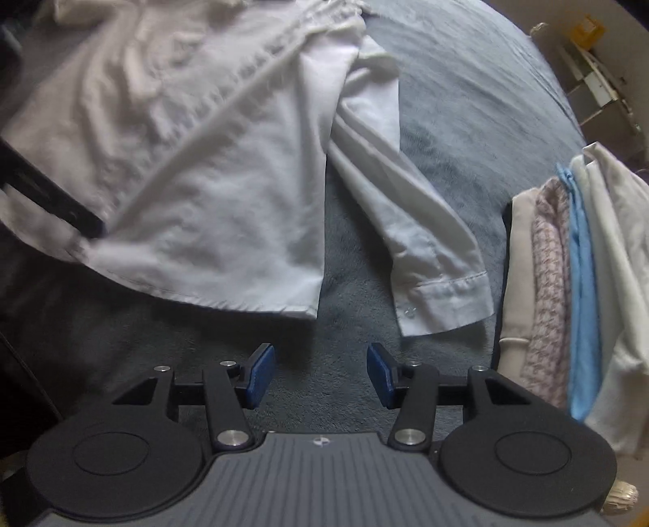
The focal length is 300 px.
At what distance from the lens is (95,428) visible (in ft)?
0.158

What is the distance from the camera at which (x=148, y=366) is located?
0.625 feet

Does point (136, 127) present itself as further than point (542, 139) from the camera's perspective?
No

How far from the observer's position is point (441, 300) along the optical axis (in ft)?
0.831

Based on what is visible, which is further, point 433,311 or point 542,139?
point 542,139

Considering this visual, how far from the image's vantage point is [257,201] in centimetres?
23.7

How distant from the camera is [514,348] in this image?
231 mm

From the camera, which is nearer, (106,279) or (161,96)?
(106,279)

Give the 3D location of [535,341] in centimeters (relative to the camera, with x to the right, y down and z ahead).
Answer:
(18.0, 5.4, 21.2)

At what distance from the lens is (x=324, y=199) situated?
0.259m

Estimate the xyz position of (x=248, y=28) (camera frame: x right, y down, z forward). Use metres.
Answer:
(-0.109, -0.349, 0.302)

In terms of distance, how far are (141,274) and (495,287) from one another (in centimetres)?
32.7

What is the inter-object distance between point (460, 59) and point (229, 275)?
0.572 metres

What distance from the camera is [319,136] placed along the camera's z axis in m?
0.265

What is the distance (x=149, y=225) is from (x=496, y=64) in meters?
0.749

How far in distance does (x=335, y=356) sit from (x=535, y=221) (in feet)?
0.763

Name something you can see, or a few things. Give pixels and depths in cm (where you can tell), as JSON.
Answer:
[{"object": "dark bar", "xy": [49, 191]}, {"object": "buttoned cuff", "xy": [442, 296], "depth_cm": 25.4}, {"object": "grey blanket", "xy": [467, 93], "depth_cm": 38.6}]

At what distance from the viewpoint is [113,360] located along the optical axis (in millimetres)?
183
